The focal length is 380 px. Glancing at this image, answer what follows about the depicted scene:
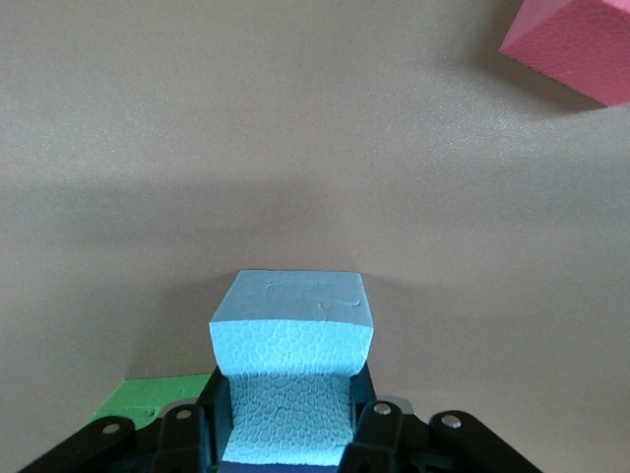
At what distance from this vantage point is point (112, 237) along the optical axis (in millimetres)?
191

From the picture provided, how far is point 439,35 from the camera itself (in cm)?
17.1

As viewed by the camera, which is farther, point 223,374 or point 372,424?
point 223,374

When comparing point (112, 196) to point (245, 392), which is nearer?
point (245, 392)

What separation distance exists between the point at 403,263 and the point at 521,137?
0.08 meters

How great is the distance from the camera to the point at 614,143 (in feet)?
0.58

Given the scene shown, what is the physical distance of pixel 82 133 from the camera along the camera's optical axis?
18.2cm

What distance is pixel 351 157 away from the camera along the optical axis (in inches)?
7.12

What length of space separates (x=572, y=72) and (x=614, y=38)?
0.03 metres

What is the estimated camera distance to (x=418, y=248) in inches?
7.44

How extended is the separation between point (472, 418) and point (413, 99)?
5.29 inches

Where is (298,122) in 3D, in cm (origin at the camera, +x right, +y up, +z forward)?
(-0.9, 5.4, 17.9)

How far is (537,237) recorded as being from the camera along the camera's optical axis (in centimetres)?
18.7

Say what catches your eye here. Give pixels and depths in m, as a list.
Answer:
- light blue cube (292, 348): 0.136 m

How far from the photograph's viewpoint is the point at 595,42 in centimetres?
13.6

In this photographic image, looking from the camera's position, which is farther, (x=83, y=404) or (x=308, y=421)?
(x=83, y=404)

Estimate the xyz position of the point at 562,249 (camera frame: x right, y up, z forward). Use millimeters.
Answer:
(122, -6, 188)

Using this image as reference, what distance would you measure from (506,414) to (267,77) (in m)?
0.21
